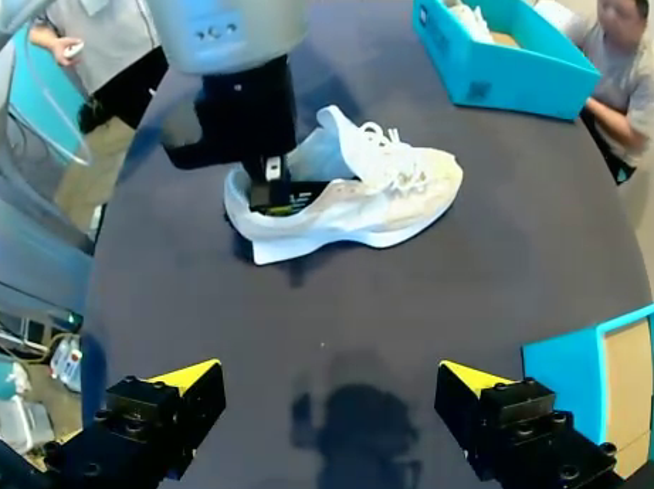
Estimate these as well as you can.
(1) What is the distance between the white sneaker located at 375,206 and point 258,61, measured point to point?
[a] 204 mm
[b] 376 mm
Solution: [a]
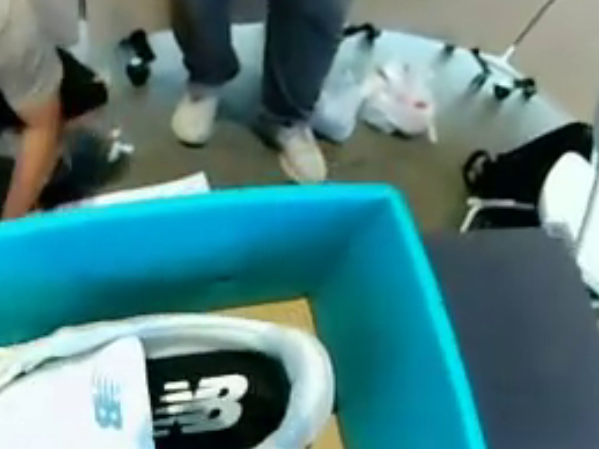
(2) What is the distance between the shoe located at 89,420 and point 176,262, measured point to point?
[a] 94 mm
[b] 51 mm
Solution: [a]
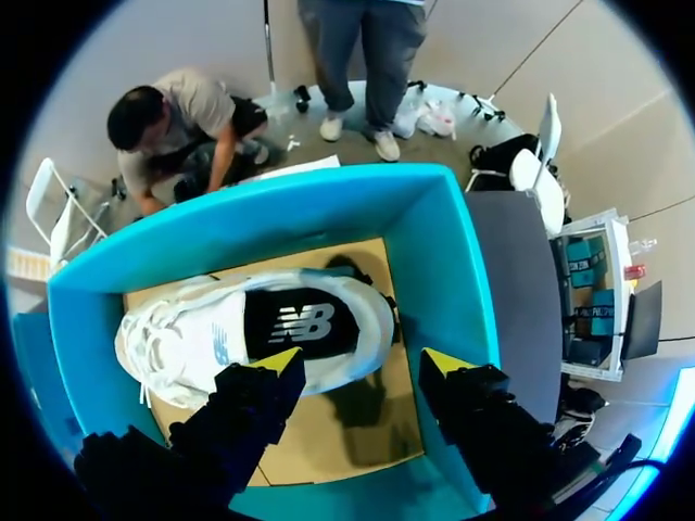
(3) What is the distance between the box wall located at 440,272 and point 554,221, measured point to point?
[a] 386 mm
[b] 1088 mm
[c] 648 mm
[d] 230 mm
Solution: [b]
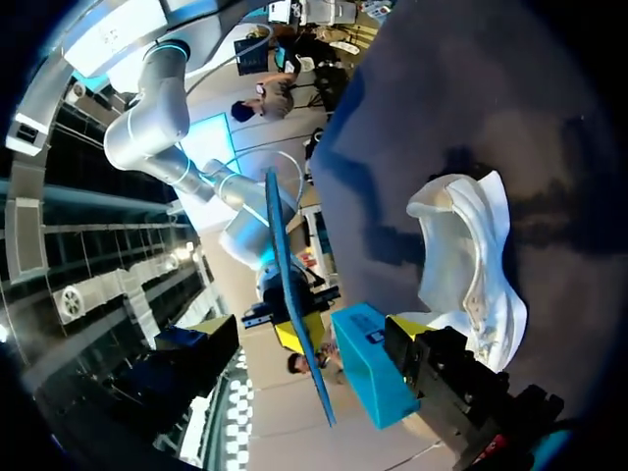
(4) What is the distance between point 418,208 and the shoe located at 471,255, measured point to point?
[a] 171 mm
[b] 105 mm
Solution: [b]
